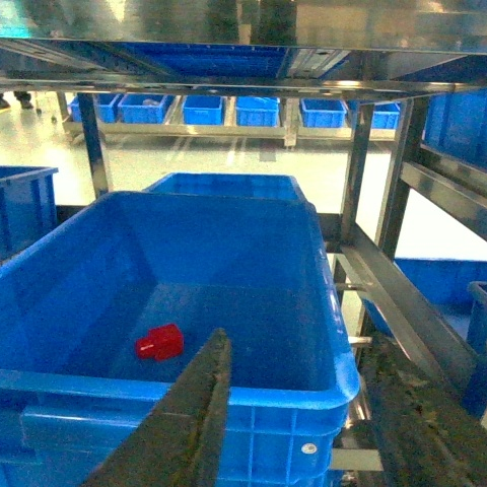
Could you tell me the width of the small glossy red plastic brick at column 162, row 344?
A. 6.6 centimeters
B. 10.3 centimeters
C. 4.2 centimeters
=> C
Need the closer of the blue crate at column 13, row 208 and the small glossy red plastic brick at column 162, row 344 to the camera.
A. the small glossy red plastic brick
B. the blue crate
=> A
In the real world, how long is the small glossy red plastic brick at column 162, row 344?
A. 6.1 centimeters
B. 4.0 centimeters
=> A
